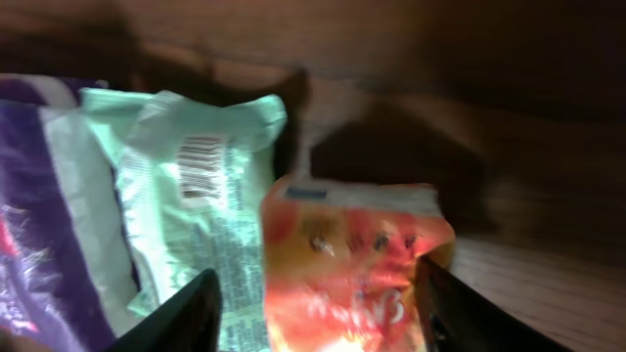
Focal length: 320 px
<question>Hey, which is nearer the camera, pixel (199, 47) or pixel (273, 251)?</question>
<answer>Pixel (273, 251) is closest.</answer>
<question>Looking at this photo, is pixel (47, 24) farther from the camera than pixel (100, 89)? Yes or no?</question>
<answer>Yes.</answer>
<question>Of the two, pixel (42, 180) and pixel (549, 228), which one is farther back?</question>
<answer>Pixel (42, 180), I'd say.</answer>
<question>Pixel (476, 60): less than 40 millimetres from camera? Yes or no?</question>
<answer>No.</answer>
